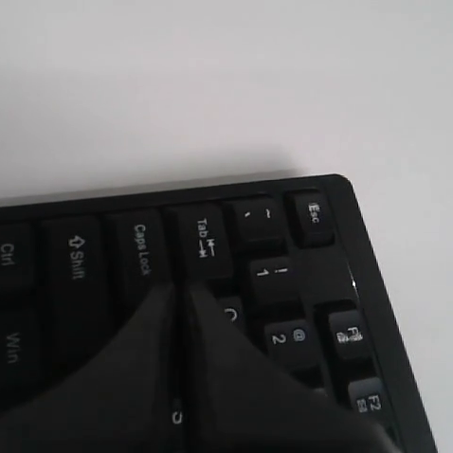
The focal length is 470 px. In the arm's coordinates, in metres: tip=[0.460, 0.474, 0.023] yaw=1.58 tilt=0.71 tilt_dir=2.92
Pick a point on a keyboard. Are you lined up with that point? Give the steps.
Keyboard: pixel (20, 292)
Spot straight below the gripper: (158, 342)
Gap right in the picture ≈ -0.042 m
Gap up in the picture ≈ 0.011 m
Picture right, in the arm's axes = (cos(yaw), sin(yaw)) = (cos(1.58), sin(1.58)) = (-0.009, 1.000)
Picture up, in the arm's axes = (-sin(yaw), cos(yaw)) = (-1.000, -0.009)
Move = gap right × picture right + gap up × picture up = -0.042 × (-0.009, 1.000) + 0.011 × (-1.000, -0.009) = (-0.011, -0.042) m
Target = tip + move = (0.460, 0.474) + (-0.011, -0.042) = (0.449, 0.432) m
Distance to move = √((-0.011)² + (-0.042)²) = 0.043 m
Lined up (within 0.02 m)? 0.043 ≥ 0.02, so no
